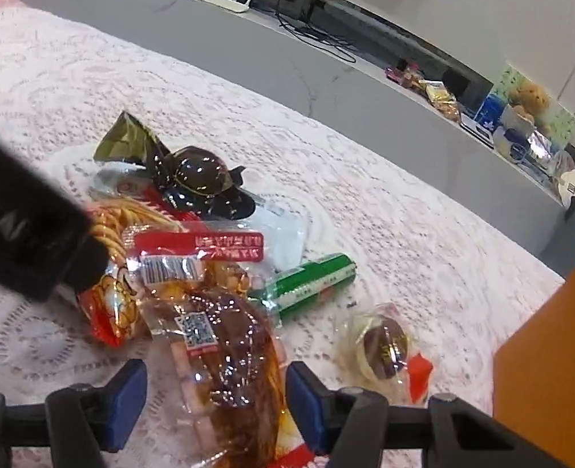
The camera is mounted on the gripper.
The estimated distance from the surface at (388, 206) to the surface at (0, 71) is 37 centimeters.
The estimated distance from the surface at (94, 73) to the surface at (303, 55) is 108 centimeters.
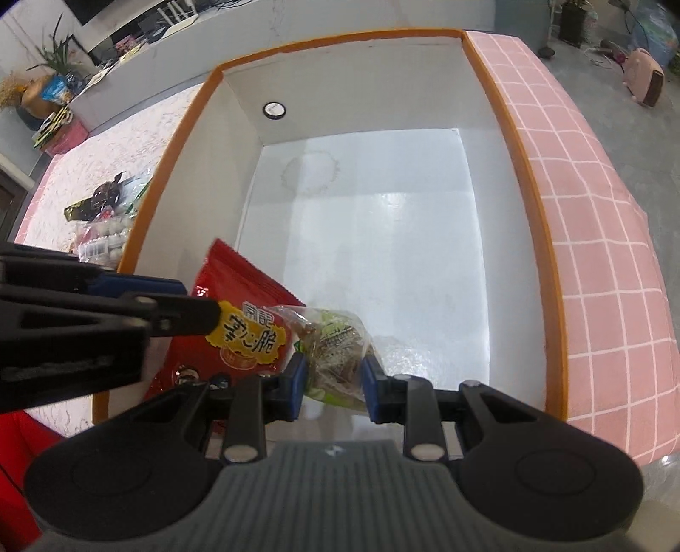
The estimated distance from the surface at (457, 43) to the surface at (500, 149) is 11 centimeters.
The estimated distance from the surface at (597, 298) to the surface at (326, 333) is 21 centimeters.
